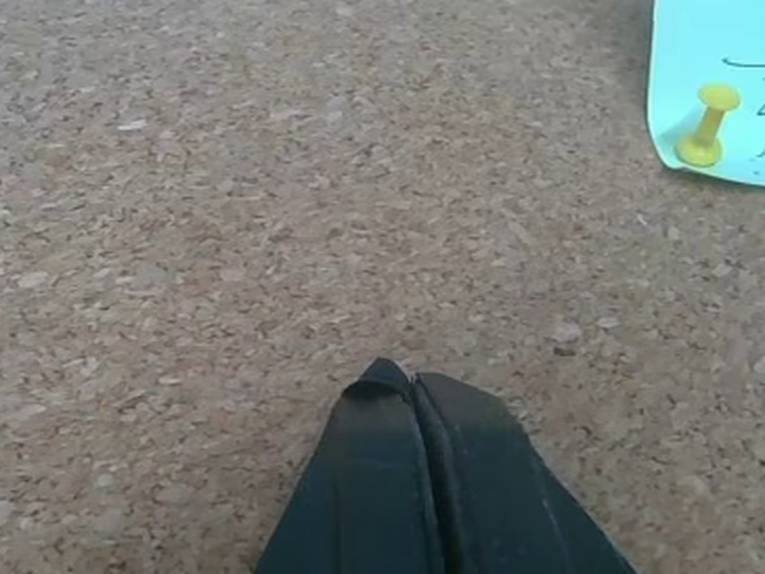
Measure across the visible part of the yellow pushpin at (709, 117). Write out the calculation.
True size ≈ 1.4 cm
Edges: (693, 164), (721, 84)
Size in the image = √((721 − 693)² + (164 − 84)²) = 85 px
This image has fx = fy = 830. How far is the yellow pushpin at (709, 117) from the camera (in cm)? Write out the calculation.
Distance = focal length × true size ÷ size in the image = 830 × 1.4 ÷ 85 = 13.7 cm
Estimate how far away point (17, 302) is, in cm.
11.2
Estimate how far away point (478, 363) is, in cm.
11.2
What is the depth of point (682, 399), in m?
0.11
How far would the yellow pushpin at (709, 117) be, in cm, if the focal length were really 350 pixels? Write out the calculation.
Distance = focal length × true size ÷ size in the image = 350 × 1.4 ÷ 85 = 5.8 cm
